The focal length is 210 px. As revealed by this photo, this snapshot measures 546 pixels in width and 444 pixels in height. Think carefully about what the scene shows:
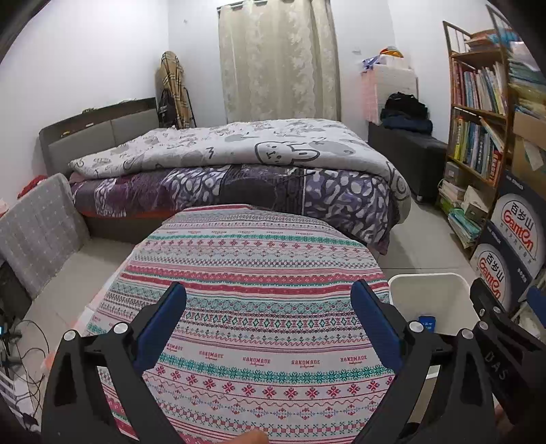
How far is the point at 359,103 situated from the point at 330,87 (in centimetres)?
38.8

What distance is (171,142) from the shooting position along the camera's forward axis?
4.989 feet

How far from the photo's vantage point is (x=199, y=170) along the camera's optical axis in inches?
28.71

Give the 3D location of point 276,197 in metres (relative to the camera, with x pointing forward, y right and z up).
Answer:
(0.621, 0.021, 0.084)

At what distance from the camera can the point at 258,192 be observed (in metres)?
0.631

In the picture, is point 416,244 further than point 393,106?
No

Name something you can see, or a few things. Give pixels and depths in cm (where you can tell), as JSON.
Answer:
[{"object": "patterned cloth", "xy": [259, 290], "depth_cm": 37.2}, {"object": "bin", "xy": [433, 297], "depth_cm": 36.1}, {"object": "blue carton", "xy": [427, 323]}, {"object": "grey quilt", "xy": [239, 147], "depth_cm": 70.0}]

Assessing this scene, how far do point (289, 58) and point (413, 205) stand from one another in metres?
2.130

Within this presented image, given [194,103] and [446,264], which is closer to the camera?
[446,264]

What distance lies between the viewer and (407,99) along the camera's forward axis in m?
1.339

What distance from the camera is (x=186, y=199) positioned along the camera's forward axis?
68.9cm

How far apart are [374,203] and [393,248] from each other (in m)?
0.407

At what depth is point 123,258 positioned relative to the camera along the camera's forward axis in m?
0.881

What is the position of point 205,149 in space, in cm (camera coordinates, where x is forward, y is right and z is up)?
(74.7, -24.2, 29.6)

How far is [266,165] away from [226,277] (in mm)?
408

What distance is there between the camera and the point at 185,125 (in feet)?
7.787

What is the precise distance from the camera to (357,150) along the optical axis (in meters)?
0.624

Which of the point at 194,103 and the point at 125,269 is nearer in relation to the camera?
the point at 125,269
